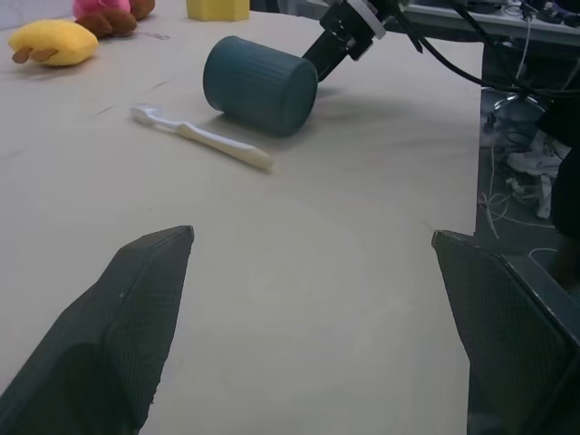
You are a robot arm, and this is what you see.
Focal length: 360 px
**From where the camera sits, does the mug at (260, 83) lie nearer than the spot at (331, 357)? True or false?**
false

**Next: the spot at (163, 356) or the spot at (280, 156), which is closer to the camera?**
spot at (163, 356)

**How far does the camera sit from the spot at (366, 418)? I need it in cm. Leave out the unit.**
14.5

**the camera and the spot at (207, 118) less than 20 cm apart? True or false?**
false

